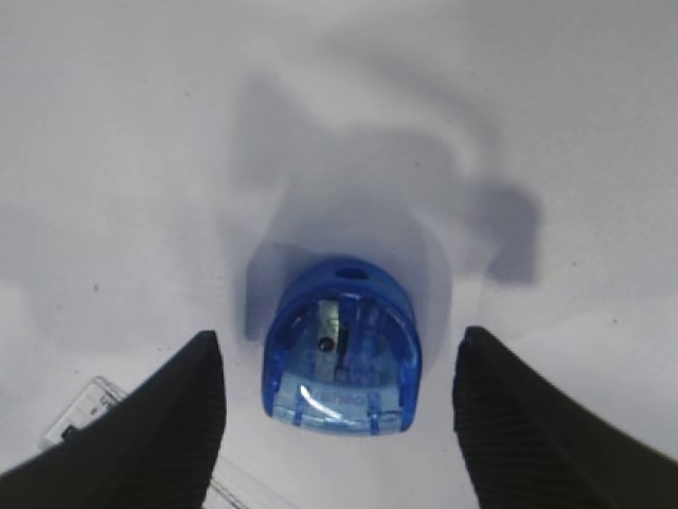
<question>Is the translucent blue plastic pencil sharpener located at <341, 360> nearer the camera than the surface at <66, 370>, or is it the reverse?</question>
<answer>The translucent blue plastic pencil sharpener located at <341, 360></answer>
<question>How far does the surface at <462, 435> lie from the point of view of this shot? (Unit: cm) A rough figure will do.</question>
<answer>11 centimetres</answer>
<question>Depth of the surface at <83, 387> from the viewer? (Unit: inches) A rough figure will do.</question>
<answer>6 inches</answer>
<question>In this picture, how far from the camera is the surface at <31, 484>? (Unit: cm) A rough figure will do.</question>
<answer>6 centimetres</answer>
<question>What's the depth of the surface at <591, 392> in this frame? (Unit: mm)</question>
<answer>135 millimetres</answer>
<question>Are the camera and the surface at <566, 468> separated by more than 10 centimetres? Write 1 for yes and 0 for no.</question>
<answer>0</answer>
